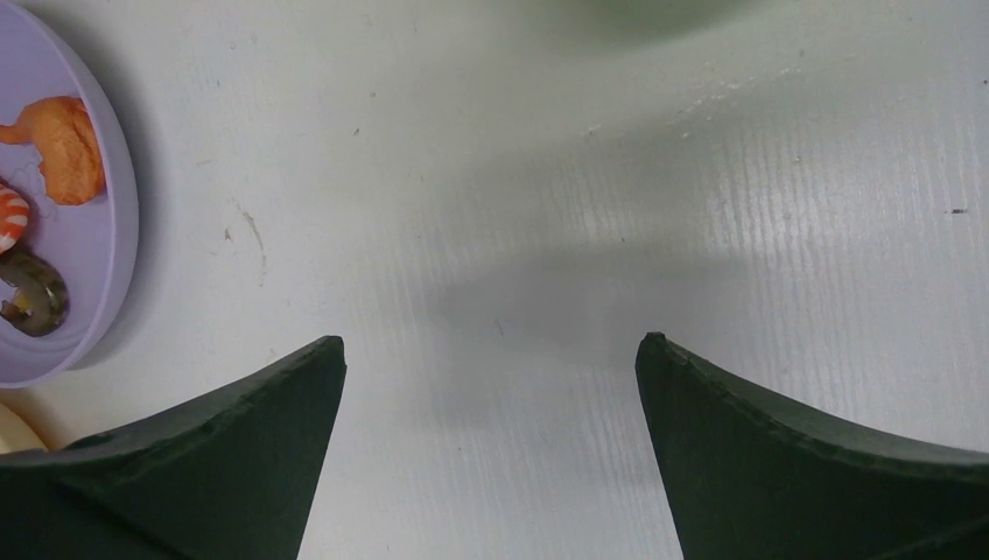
> The gripper should back off from the fried scrap; which way should it move sideways?
1) right 2) left
1
> Would the purple plate @ x=84, y=236 be close enough for the gripper fingertips to reach if they can move at most 20 cm in a straight line?
1) Yes 2) No
2
> Which way in the image, up or down, should the robot move the fried scrap to put it at the purple plate @ x=84, y=236?
1) up 2) down
2
